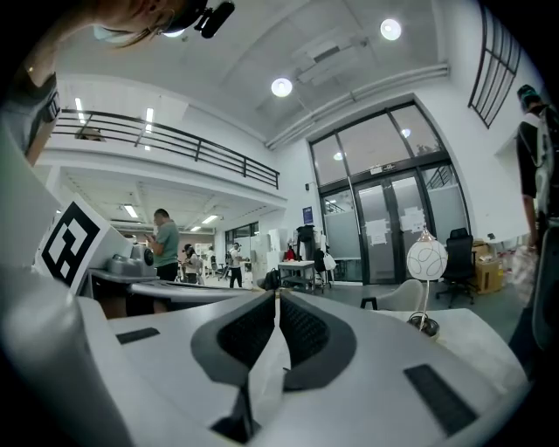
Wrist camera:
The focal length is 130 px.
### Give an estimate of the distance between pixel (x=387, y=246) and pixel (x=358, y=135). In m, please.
~3.007 metres

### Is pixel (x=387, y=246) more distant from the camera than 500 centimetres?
Nope

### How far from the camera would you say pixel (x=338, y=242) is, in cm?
~322.6 centimetres

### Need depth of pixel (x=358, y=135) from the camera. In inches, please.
~113.5 inches

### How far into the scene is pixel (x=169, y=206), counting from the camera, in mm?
~3317 millimetres

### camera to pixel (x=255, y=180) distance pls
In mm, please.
~3518 millimetres

